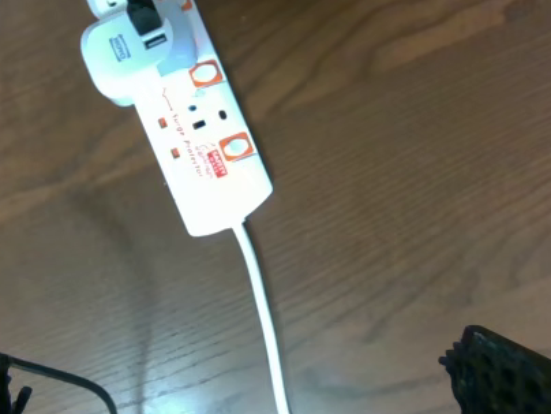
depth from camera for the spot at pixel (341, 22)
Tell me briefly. Estimated at 0.329 m.
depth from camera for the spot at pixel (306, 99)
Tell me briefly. Estimated at 0.326 m.
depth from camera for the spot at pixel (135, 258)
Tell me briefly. Estimated at 0.312 m.
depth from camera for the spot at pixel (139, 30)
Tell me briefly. Estimated at 0.250 m.
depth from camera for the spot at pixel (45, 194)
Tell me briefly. Estimated at 0.306 m.
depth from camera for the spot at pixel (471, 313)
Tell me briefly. Estimated at 0.335 m.
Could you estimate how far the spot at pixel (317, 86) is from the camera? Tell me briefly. It's roughly 0.327 m from the lens.
